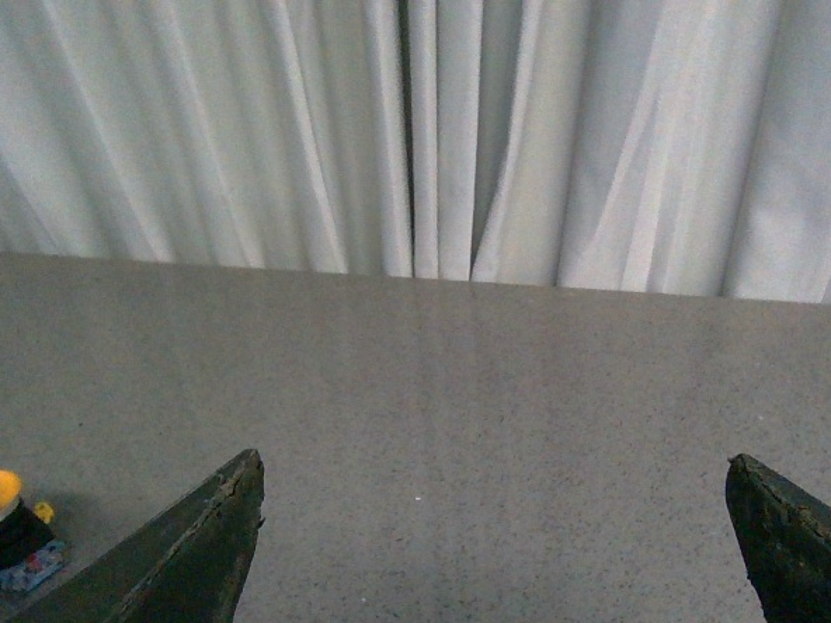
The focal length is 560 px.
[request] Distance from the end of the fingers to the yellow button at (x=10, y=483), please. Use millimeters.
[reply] About 358 mm from the yellow button at (x=10, y=483).
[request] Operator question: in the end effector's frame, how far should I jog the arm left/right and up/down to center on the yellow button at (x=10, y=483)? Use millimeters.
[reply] It's 269 mm left and 167 mm down.
